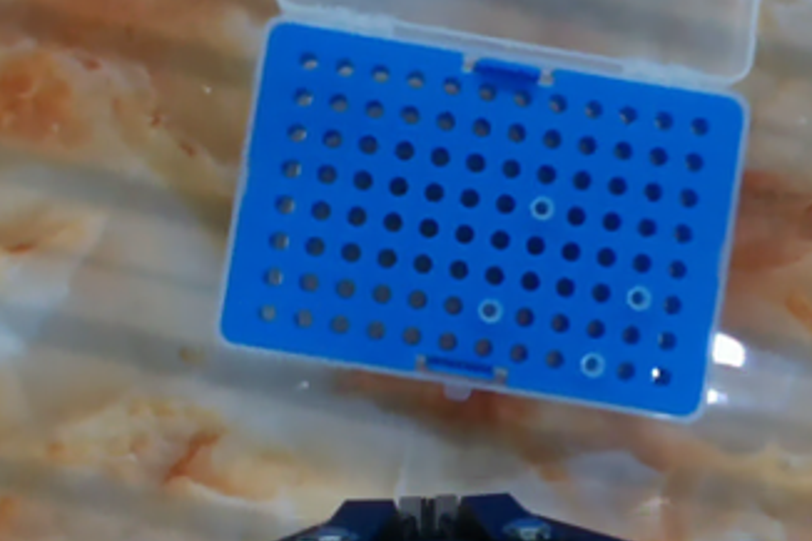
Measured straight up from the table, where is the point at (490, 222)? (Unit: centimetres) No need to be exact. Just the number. 3
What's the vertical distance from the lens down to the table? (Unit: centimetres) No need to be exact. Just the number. 31
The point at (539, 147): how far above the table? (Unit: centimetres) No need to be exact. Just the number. 3
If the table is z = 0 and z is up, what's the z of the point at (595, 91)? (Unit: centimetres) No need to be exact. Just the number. 3
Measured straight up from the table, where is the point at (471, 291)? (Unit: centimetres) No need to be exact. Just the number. 3
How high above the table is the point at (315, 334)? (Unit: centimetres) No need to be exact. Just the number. 3
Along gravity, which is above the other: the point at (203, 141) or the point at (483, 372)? point at (483, 372)
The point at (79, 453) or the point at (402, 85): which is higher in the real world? point at (402, 85)
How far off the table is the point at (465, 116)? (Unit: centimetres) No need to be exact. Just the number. 3
